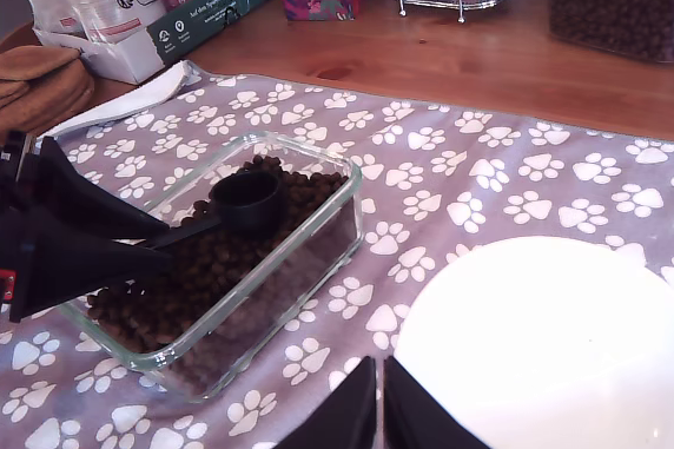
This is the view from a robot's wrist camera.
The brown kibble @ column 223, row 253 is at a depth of 35.3 centimeters.
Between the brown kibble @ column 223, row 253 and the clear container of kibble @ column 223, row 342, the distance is 7.6 centimeters.
